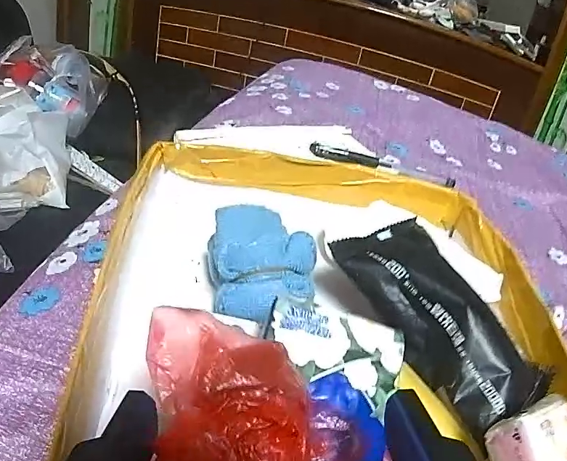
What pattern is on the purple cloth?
It has a pattern of white and blue flowers.

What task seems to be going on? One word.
Packing

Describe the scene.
An open white box with yellow edges sits on a purple floral cloth, holding a rolled blue cloth, a black packet, and red and blue plastic-wrapped items. A black pen lies by the far edge of the box. Plastic bags sit on a dark surface to the left, and a brown wooden unit with a brick-like pattern stands behind.

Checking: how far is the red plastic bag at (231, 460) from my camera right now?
88 millimeters

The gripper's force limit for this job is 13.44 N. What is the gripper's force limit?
13.44 N

